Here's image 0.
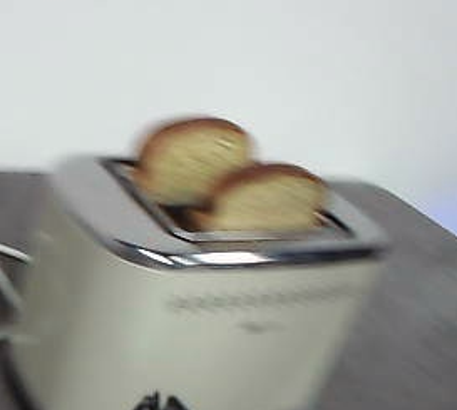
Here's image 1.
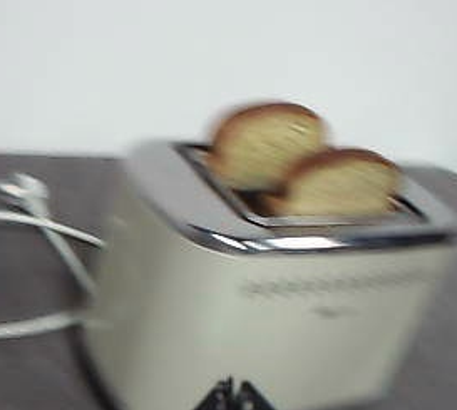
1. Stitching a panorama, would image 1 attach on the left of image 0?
Yes
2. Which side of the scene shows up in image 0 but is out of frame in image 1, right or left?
Right
